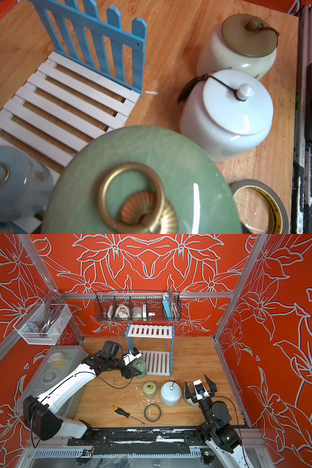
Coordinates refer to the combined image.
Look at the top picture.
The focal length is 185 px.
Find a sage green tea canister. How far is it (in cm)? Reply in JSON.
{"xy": [139, 209], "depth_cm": 6.6}
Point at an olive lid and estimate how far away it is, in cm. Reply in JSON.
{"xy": [242, 44], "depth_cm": 31.5}
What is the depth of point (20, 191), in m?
0.21
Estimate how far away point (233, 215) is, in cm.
7.7
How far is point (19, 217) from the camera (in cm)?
23.4
